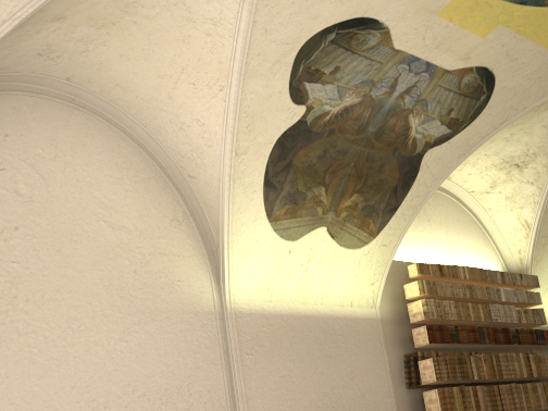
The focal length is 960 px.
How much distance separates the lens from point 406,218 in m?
14.6

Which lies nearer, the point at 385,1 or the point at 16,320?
the point at 16,320

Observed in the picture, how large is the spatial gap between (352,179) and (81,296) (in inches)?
172

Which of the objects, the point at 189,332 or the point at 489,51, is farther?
the point at 489,51

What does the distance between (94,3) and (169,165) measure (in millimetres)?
2736

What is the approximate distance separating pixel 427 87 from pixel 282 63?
2.67 meters

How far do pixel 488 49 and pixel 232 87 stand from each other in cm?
396

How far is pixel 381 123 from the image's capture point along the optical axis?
13.1 meters

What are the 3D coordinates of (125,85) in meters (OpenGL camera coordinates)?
(-1.72, 1.40, -11.44)

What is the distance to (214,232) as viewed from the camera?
40.2ft

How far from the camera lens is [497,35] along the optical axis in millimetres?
12831

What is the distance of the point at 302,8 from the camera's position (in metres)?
10.8

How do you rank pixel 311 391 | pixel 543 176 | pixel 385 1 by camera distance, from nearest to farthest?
pixel 385 1
pixel 311 391
pixel 543 176

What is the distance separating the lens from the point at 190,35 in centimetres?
1081

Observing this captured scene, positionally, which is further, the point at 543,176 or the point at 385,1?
the point at 543,176

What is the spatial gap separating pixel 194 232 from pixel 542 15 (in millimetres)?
5483

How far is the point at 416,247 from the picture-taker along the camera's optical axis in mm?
15963

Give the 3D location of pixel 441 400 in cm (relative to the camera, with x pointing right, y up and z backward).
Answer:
(247, -288, -1405)

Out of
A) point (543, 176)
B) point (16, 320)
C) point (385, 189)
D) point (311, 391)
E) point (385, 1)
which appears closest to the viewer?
point (16, 320)

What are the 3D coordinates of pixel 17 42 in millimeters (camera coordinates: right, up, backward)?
(-2587, 1654, -10074)

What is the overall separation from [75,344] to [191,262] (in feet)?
6.84

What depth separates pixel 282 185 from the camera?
1254 centimetres

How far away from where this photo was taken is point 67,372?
10.3 m
